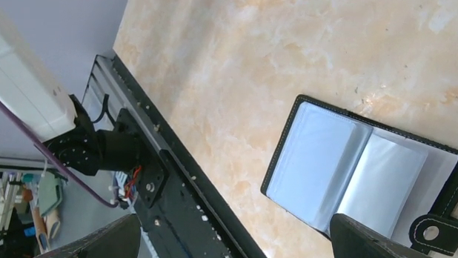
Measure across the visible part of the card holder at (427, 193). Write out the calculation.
Actual span: about 15.6 cm
Edges: (275, 151), (450, 213)
Span in pixels = sqrt((450 - 275)^2 + (213 - 151)^2) = 186 px
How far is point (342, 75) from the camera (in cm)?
27.6
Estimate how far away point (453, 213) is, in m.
0.212
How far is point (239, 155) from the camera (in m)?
0.362
